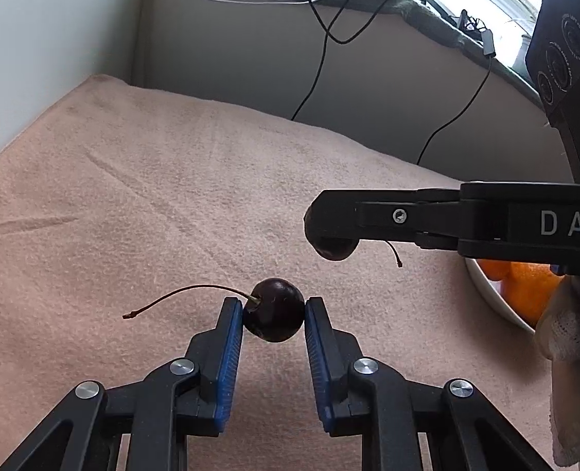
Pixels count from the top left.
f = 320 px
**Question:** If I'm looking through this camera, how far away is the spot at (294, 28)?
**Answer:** 36.1 centimetres

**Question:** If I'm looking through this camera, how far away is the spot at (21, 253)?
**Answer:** 12.7 centimetres

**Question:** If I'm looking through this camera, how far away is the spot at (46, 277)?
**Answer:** 12.7 centimetres

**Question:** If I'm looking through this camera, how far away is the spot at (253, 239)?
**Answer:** 19.8 centimetres

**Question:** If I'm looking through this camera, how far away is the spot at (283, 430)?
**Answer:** 12.3 centimetres

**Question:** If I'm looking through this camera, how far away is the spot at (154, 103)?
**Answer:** 26.5 centimetres

